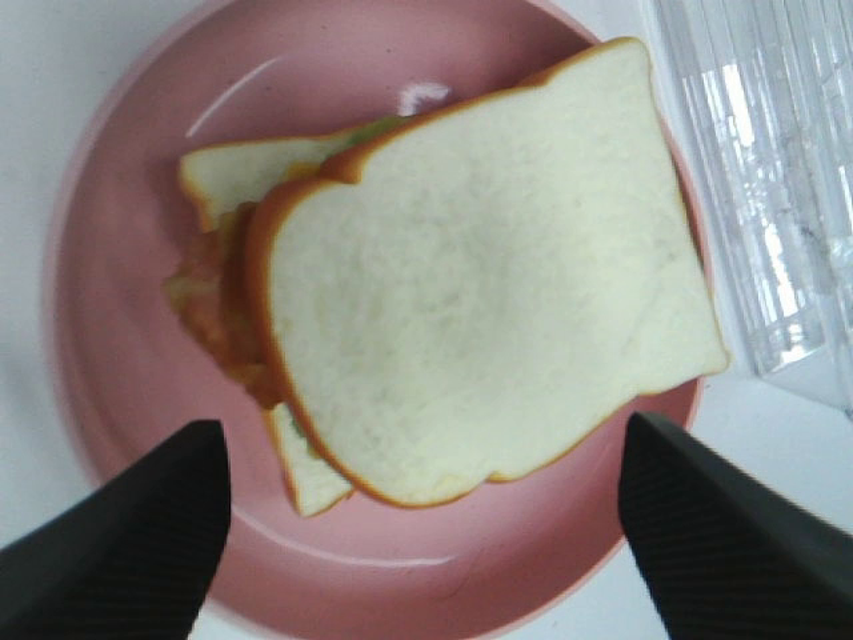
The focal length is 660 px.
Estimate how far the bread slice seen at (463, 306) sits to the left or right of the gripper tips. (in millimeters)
Something like 11mm right.
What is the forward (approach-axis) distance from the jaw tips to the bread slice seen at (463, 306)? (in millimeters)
Approx. 57mm.
